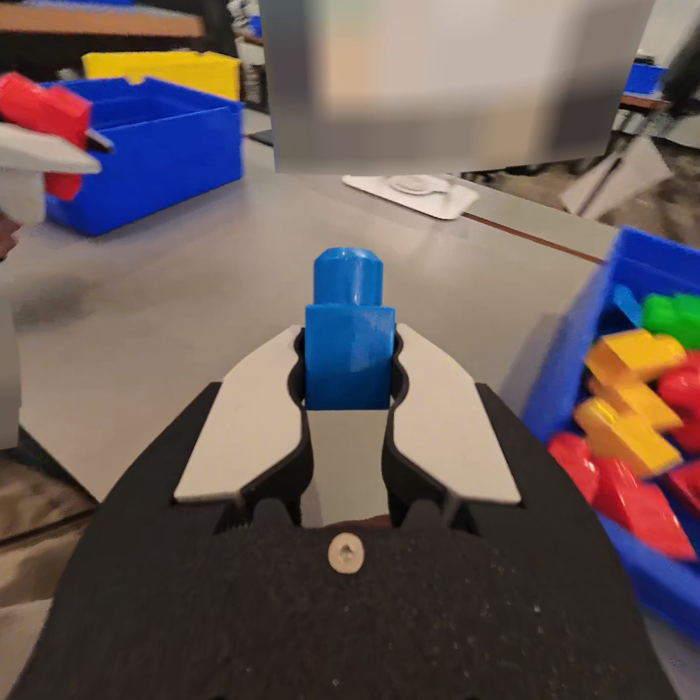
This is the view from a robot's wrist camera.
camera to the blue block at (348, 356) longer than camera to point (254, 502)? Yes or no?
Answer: yes
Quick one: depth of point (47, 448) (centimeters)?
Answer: about 20.0 cm
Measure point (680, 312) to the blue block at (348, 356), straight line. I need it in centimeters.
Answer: about 32.6 cm
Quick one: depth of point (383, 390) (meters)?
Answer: about 0.107 m
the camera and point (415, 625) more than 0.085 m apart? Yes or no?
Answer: no
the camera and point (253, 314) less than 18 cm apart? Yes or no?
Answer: no
